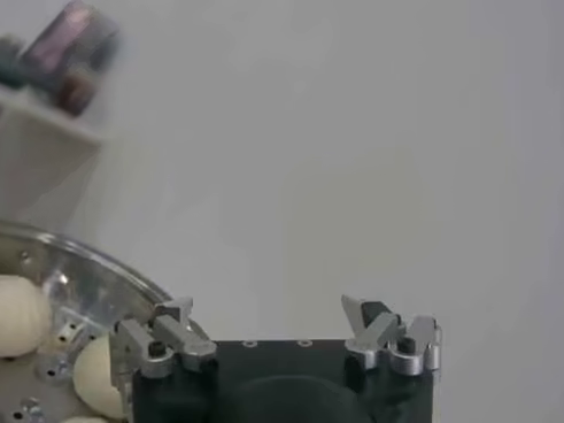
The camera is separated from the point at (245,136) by 70.5 centimetres.
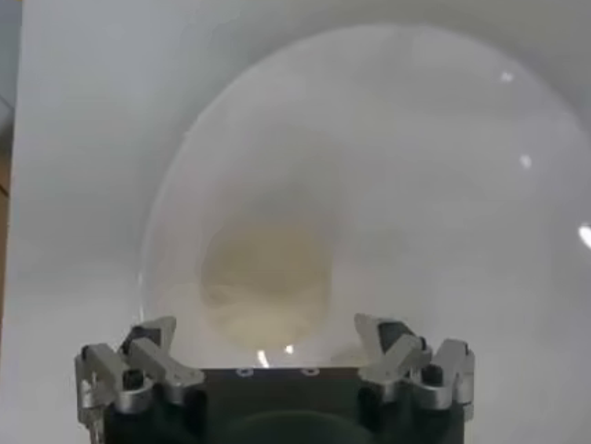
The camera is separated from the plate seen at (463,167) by 30.7 centimetres.
